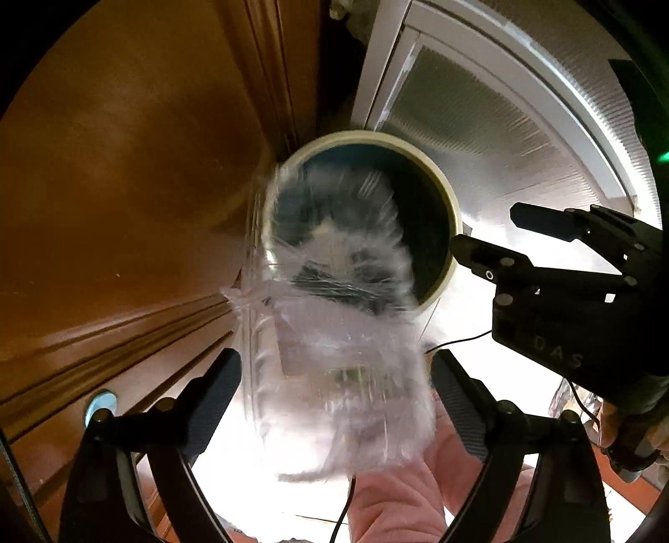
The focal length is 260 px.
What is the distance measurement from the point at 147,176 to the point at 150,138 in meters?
0.022

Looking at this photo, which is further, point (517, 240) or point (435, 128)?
point (517, 240)

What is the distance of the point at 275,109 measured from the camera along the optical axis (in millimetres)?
183

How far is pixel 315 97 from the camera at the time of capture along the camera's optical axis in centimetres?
22.4

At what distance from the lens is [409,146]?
0.860 feet

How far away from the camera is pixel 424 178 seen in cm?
29.0

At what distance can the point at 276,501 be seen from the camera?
464 mm

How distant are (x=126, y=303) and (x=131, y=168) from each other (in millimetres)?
86

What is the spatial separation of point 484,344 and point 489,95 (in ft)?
1.872

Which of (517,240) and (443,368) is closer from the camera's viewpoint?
(443,368)

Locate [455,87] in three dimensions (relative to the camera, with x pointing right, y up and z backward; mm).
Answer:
(102, 164, -150)

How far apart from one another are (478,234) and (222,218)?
39.7cm

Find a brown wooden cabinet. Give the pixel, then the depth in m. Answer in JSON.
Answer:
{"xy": [125, 188], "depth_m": 0.087}

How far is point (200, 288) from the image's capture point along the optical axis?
0.234 meters

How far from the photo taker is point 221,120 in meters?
0.130

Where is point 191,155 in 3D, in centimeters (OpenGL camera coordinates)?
(-8.6, 7.8, -12.4)

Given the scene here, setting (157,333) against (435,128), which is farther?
(435,128)

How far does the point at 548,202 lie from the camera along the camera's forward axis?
0.205m

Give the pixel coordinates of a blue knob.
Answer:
[100, 405]

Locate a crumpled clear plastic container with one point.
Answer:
(334, 376)
